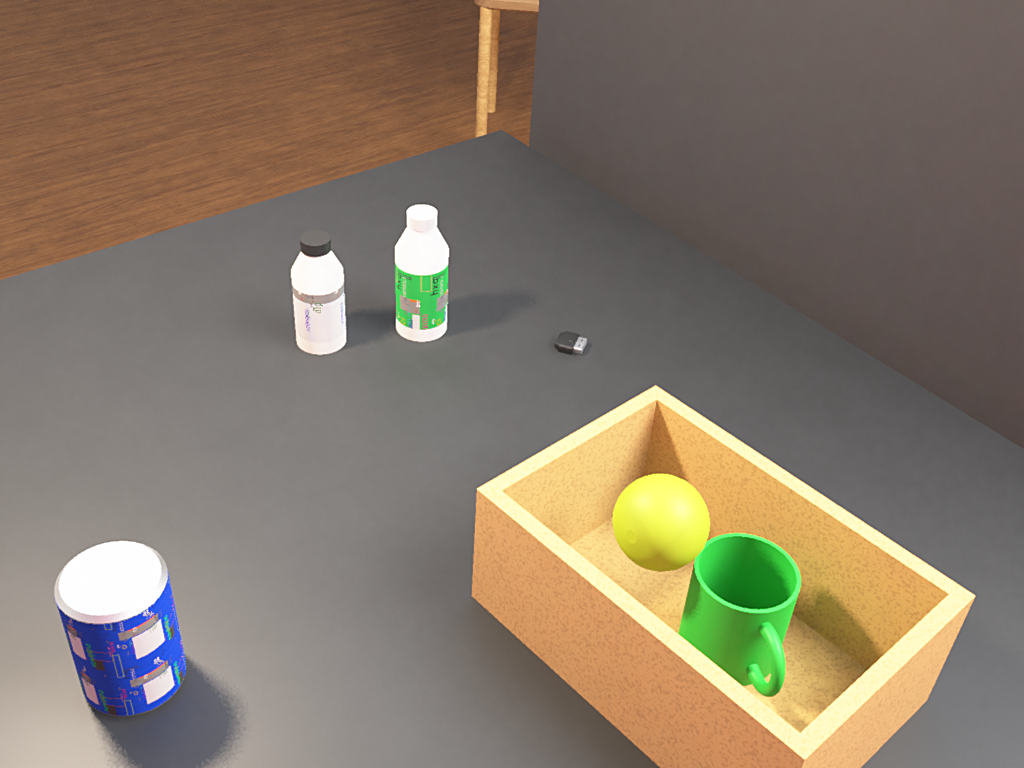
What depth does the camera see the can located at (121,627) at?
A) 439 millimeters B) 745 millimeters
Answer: B
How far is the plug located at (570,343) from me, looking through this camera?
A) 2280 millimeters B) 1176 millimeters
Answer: B
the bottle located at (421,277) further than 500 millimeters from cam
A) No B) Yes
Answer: B
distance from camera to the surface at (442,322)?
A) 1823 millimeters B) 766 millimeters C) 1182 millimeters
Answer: C
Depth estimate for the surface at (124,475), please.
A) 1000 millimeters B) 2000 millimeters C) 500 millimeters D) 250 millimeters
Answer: A
